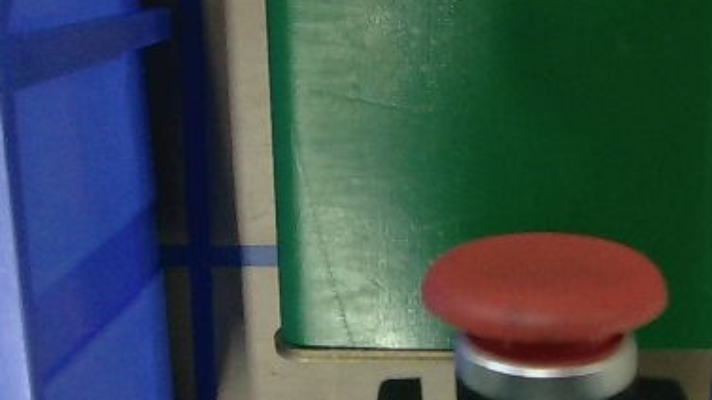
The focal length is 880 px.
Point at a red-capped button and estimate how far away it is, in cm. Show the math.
Location: (541, 291)
Opposite edges: (423, 294), (667, 294)
Span in pixels = 667 - 423 = 244 px
Actual span ≈ 4.0 cm
Depth = focal length · actual span / span in pixels = 880 · 4.0 / 244 = 14.4 cm
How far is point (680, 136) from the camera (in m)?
0.312
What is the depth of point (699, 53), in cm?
30.6
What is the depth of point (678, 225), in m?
0.318
